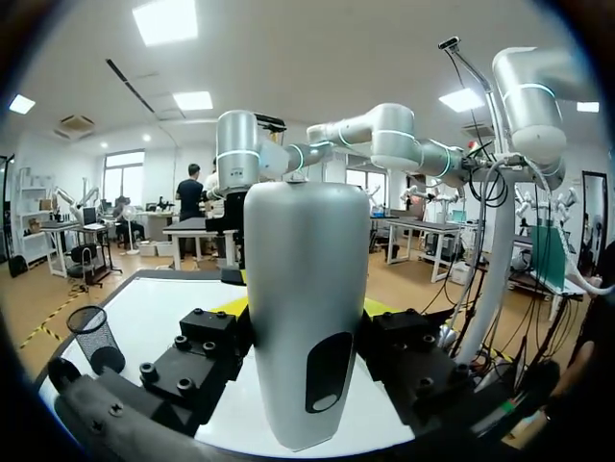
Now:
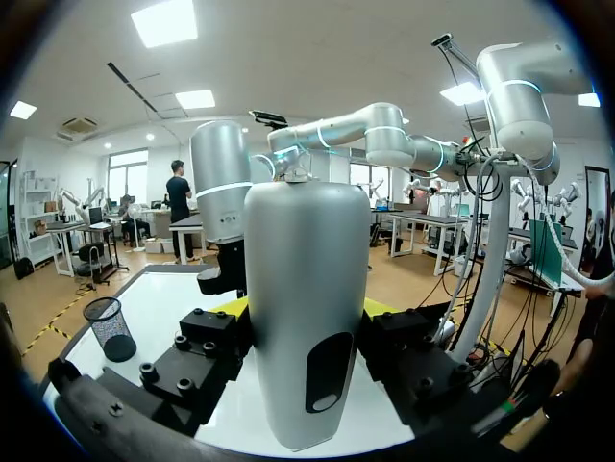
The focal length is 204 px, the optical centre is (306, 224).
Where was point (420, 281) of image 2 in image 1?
[417, 288]
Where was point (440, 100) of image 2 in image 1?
[439, 106]
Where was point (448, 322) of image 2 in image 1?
[448, 331]
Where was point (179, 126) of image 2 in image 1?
[176, 128]
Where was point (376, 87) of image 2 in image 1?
[375, 92]
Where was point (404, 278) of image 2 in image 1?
[401, 285]
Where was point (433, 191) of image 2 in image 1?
[431, 197]
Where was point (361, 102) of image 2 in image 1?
[360, 107]
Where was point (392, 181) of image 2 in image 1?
[388, 187]
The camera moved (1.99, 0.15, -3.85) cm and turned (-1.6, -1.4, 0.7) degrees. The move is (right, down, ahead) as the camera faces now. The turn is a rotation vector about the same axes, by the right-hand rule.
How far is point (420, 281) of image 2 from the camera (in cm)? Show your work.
Match in image 1: (417, 288)
Lens distortion: too large to triangulate
Depth ≈ 223.9 cm
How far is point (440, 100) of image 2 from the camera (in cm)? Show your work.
Match in image 1: (439, 106)
Lens distortion: too large to triangulate
Depth ≈ 227.4 cm
